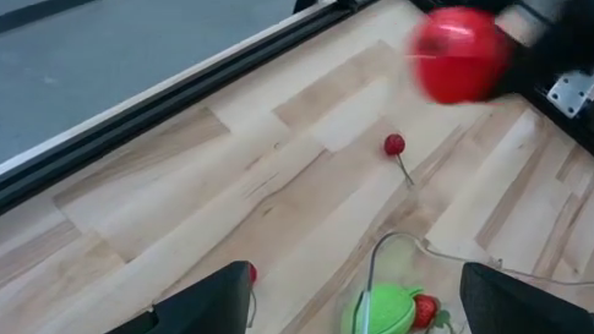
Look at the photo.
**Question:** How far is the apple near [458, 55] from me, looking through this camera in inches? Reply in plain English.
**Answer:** Relative to the camera, the apple near [458, 55] sits at a depth of 8.9 inches.

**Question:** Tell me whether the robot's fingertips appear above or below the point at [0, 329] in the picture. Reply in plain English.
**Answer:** The robot's fingertips appear above the point at [0, 329] in the picture.

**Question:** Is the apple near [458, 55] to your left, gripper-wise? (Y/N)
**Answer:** N.

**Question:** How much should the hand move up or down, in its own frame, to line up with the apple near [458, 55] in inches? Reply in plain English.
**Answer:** The gripper's vertical error to the apple near [458, 55], expressed in its own frame, is 2.4 inches up.

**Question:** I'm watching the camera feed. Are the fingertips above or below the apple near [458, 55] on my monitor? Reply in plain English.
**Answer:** In the 2D image, the fingertips are below the apple near [458, 55].

